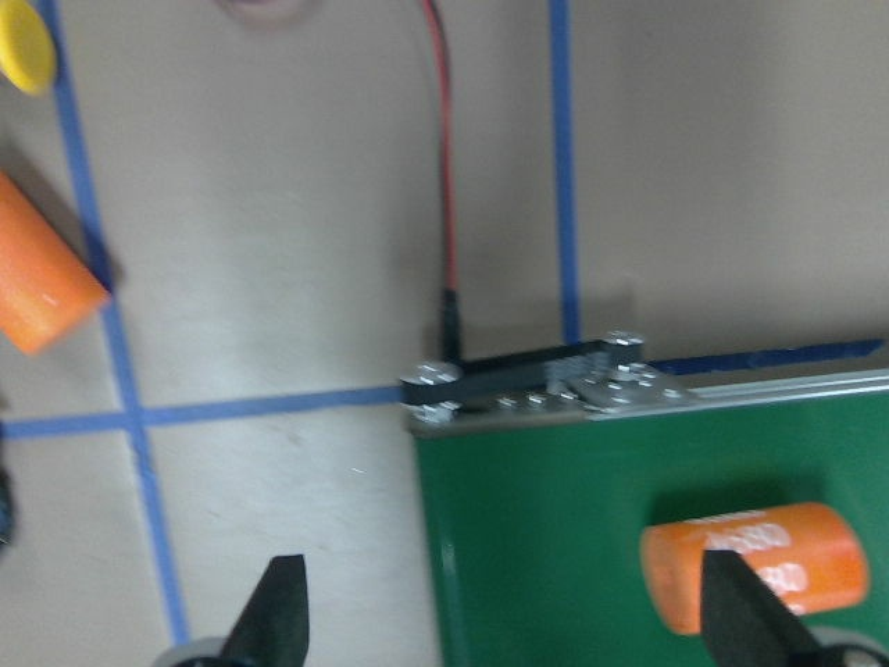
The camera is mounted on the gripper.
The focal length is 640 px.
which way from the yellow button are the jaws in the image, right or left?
Right

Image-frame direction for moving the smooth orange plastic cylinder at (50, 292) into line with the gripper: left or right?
Right

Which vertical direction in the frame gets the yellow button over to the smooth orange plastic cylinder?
Down

